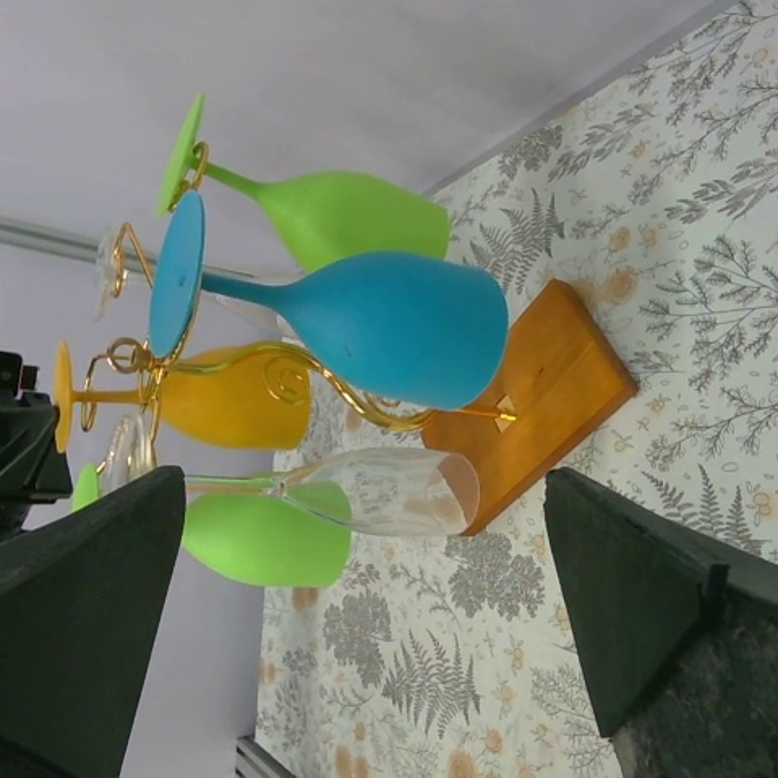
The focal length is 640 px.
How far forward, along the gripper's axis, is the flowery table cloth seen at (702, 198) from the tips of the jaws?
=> approx. 30.9 centimetres
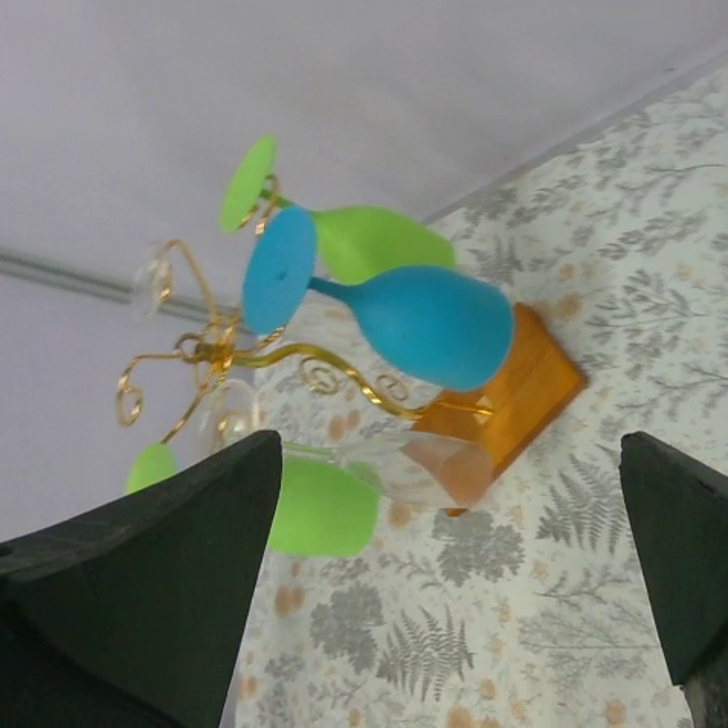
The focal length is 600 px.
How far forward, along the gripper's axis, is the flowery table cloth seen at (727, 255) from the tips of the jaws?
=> approx. 31.9 centimetres
